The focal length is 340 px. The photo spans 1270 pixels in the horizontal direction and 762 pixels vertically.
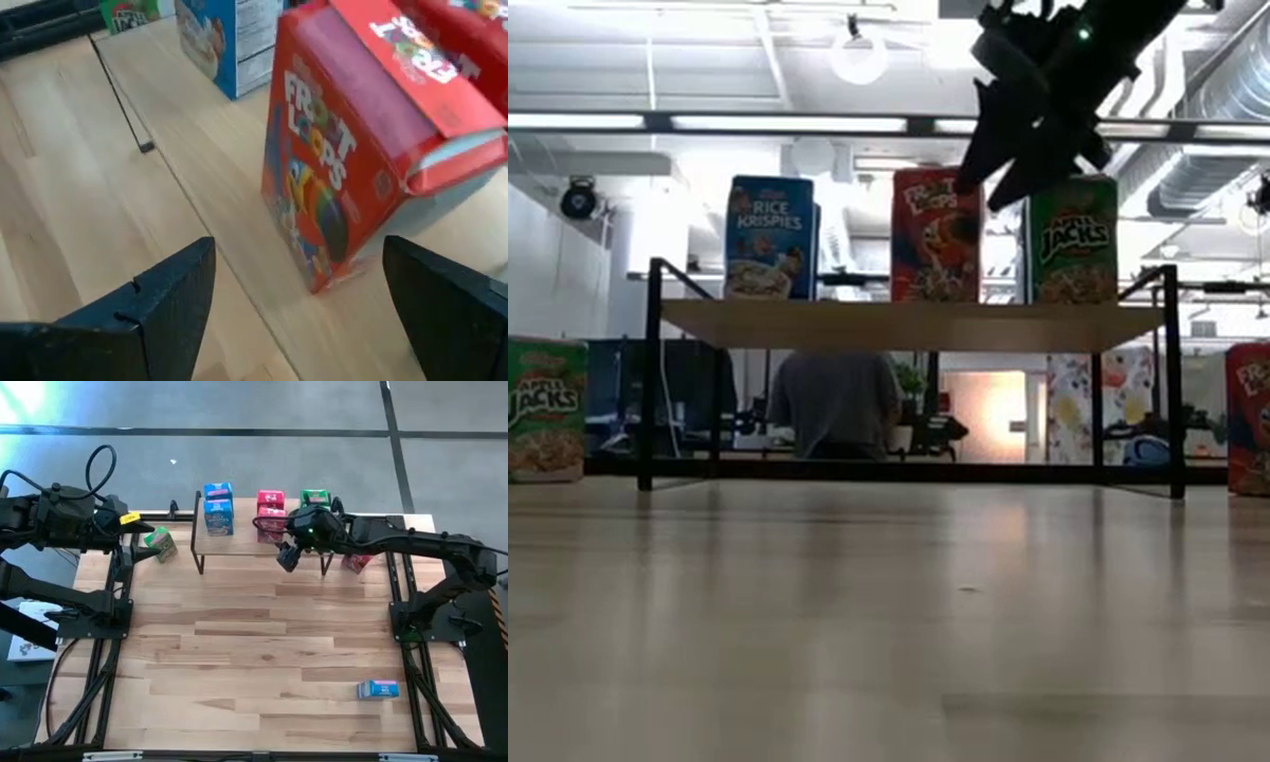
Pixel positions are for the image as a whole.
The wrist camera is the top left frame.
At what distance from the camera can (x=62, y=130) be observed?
1.377 feet

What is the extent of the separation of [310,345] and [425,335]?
0.344 feet

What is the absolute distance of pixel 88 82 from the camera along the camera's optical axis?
1.506 feet

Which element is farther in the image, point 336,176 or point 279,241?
point 279,241

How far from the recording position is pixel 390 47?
9.7 centimetres

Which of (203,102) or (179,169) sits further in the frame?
(203,102)

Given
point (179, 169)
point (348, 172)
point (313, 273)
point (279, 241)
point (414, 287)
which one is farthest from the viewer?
point (179, 169)

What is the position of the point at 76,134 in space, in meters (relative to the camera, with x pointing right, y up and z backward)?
(-0.211, 0.068, -0.418)

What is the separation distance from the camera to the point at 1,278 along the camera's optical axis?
33.4 centimetres

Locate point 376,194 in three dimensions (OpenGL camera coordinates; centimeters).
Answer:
(3.6, -0.1, -9.8)

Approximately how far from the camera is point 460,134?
0.08m

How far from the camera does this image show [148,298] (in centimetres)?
6.7

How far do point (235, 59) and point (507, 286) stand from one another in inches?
7.55

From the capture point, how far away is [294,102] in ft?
0.41

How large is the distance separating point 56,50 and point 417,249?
1.807 feet

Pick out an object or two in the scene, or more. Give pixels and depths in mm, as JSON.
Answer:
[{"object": "pink-red box", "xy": [342, 159], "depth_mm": 109}]

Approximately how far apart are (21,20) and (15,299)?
0.39 m

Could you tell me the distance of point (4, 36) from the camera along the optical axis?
1.555ft
